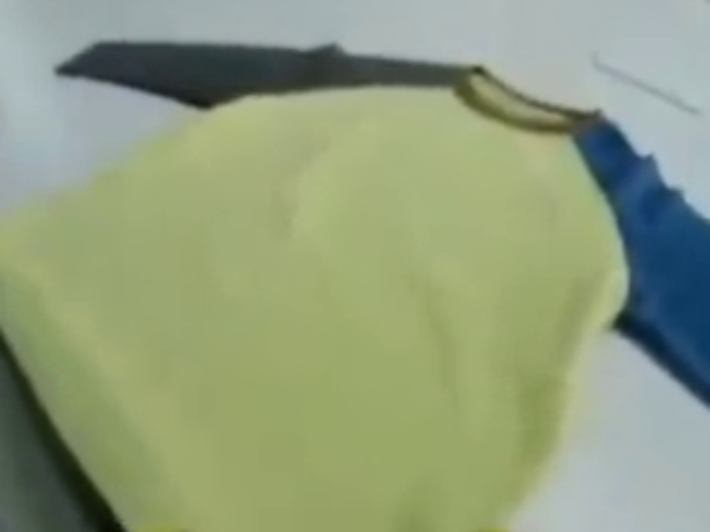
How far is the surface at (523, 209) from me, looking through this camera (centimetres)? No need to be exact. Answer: Around 34 centimetres
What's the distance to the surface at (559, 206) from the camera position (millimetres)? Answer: Around 344 millimetres
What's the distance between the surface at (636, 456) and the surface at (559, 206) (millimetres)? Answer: Around 178 millimetres
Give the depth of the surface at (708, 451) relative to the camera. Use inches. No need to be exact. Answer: Around 8 inches
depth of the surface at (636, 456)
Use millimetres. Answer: Around 218 millimetres
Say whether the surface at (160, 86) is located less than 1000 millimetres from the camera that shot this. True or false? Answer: True
